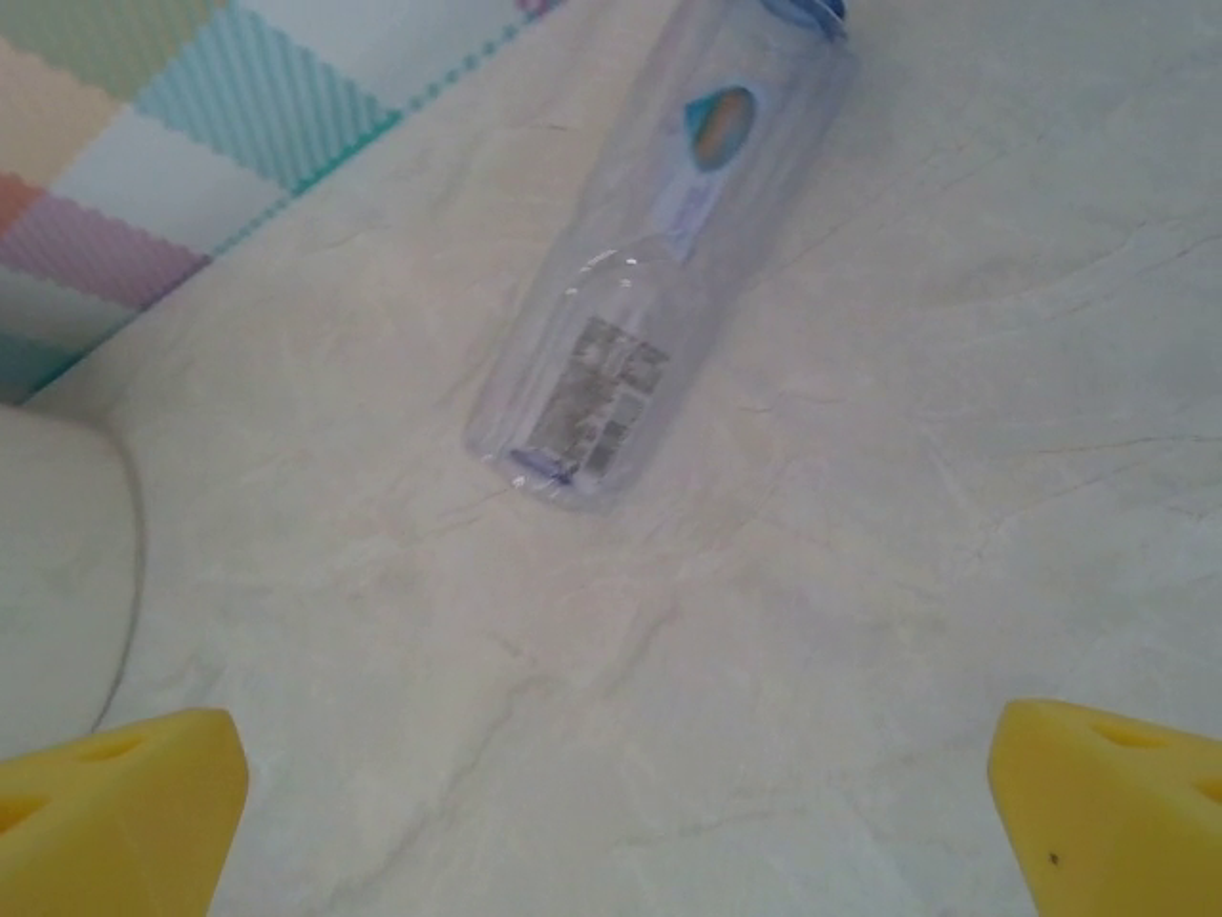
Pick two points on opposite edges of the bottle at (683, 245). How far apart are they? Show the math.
Actual size: about 6.1 cm
Endpoints: (582, 194), (747, 278)
Size in pixels = sqrt((747 - 582)^2 + (278 - 194)^2) = 185 px
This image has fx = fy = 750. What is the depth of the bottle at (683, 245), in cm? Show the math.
Depth = focal length * actual size / size in pixels = 750 * 6.1 / 185 = 24.7 cm
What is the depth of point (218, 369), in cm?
41.8
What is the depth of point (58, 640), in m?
0.390
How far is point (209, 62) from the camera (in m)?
0.337
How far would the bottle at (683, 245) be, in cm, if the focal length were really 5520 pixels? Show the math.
Depth = focal length * actual size / size in pixels = 5520 * 6.1 / 185 = 182.0 cm
